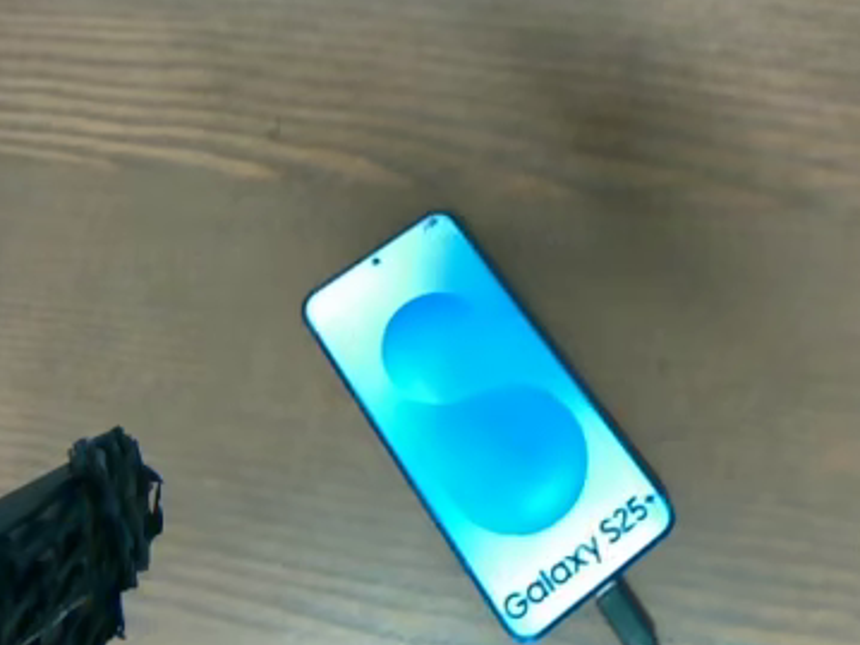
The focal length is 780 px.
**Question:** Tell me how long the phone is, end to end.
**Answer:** 15.3 cm.

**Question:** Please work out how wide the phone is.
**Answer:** 7.3 cm.

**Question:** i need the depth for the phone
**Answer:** 28.7 cm.

